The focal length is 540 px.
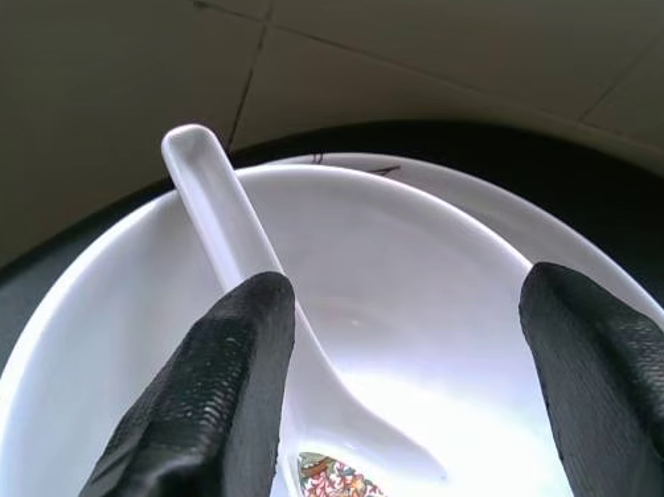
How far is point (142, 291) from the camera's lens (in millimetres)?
132

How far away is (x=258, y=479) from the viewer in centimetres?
7.2

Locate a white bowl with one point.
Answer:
[468, 336]

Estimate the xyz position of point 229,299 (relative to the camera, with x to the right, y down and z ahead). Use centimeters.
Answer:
(-1.7, 0.9, 9.2)

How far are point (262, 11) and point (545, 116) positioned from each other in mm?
175

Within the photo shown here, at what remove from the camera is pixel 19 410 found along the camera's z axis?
0.098 meters

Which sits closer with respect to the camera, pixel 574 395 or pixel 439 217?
pixel 574 395

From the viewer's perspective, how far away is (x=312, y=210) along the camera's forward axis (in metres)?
0.159

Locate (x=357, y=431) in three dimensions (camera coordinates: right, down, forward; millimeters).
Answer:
(8, 54, 158)

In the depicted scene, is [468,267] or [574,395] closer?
[574,395]

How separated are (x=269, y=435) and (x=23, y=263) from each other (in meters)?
0.125

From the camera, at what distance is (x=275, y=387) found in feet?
0.282

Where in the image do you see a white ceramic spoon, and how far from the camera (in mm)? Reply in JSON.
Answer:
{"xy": [236, 231], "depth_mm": 140}

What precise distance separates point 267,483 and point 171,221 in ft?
0.254

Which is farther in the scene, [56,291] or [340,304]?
[340,304]

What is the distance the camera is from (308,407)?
0.154m

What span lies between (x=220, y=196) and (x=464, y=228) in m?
0.076

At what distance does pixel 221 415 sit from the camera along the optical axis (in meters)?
0.062

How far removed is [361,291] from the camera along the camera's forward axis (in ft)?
0.570
